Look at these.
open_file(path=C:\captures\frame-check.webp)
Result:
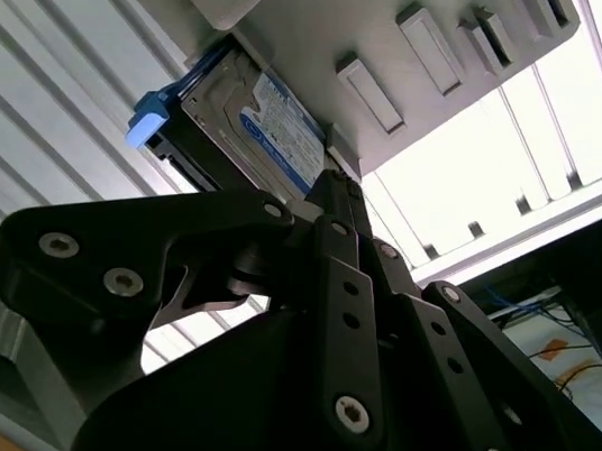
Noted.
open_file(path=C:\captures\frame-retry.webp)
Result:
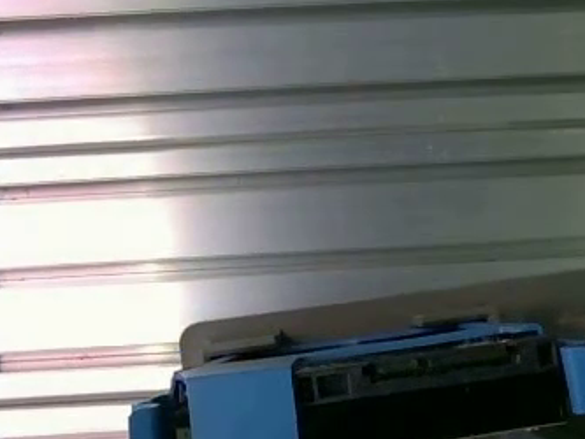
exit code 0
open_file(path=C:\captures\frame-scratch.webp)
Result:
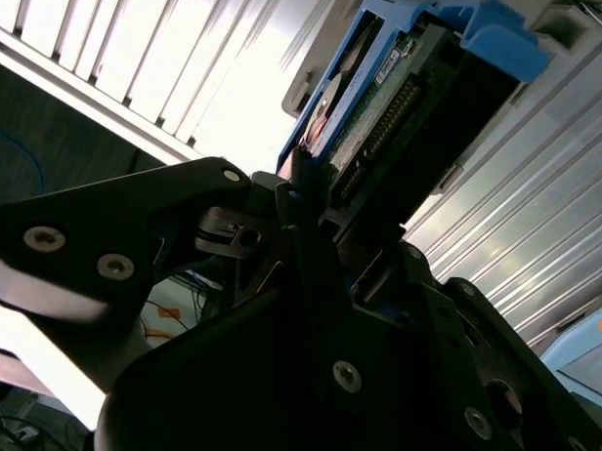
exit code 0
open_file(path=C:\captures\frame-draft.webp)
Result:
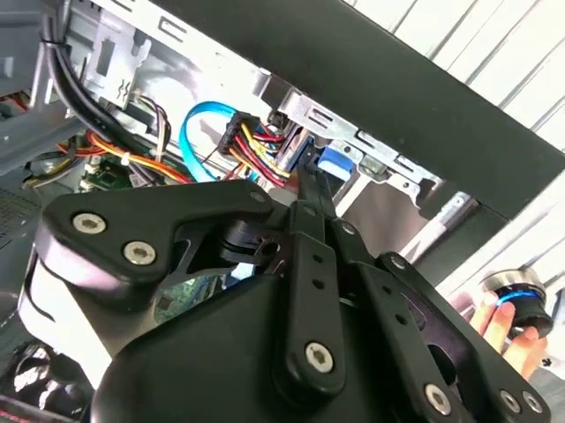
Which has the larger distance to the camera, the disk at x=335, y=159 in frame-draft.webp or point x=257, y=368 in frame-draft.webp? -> the disk at x=335, y=159 in frame-draft.webp
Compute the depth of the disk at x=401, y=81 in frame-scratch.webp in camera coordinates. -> It's roughly 0.111 meters from the lens.
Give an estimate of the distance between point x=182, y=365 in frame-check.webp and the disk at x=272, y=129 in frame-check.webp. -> roughly 0.165 meters
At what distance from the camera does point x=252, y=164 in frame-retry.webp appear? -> Close to 0.338 meters.
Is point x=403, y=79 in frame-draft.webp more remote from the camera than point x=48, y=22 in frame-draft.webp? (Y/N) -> N
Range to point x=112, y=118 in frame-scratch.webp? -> The camera is 0.431 meters from point x=112, y=118 in frame-scratch.webp.
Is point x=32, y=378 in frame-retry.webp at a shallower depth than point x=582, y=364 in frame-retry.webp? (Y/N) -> N
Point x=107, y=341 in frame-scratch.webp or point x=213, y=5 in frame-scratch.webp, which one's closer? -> Closer: point x=107, y=341 in frame-scratch.webp
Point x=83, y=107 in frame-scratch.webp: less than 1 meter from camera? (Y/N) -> Y
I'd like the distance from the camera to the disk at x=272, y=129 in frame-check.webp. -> 0.219 meters.
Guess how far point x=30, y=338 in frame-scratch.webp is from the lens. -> Roughly 0.070 meters.
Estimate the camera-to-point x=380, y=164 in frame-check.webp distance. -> Maybe 0.323 meters.
